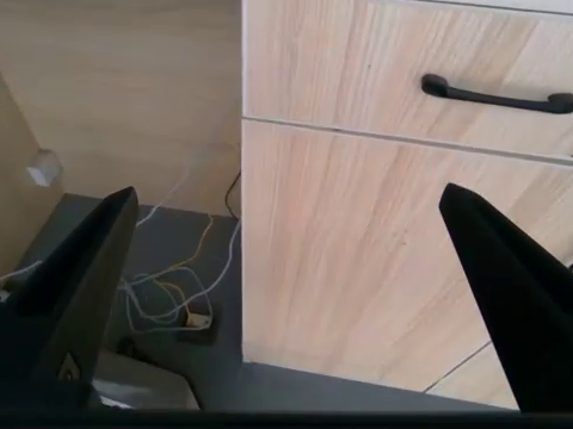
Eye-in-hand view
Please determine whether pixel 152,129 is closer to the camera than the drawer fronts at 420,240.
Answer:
no
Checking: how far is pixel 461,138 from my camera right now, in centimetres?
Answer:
Somewhere near 40.0 cm.
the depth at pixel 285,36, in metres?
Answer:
0.329 m, roughly.
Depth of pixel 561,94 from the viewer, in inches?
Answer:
Roughly 13.9 in from the viewpoint.
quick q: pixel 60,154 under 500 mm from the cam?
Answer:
no
